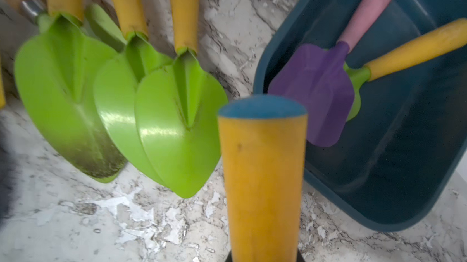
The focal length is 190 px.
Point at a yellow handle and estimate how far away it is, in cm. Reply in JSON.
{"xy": [450, 37], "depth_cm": 17.3}
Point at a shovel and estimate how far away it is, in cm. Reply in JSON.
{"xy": [180, 95], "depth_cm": 14.2}
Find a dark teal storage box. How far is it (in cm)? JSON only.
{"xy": [383, 174], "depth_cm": 18.7}
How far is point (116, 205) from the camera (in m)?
0.158
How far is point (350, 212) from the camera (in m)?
0.128
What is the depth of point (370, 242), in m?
0.209
